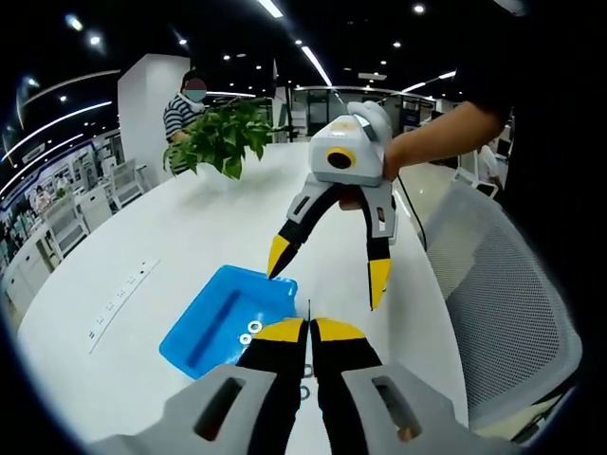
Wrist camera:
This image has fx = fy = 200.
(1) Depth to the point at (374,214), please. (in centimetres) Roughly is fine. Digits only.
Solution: 20
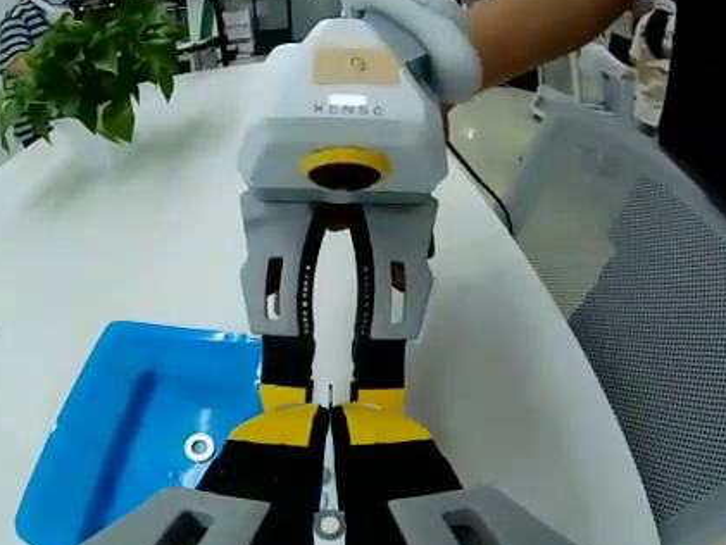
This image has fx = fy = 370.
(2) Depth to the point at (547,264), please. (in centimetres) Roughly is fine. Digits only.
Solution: 39
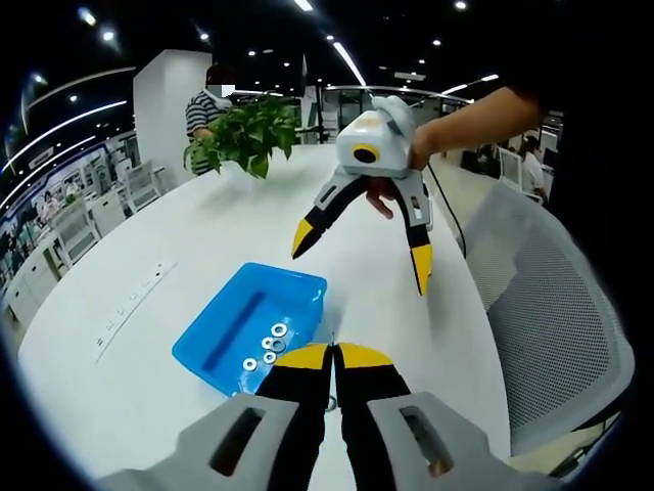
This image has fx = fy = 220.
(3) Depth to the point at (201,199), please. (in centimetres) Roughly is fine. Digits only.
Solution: 70
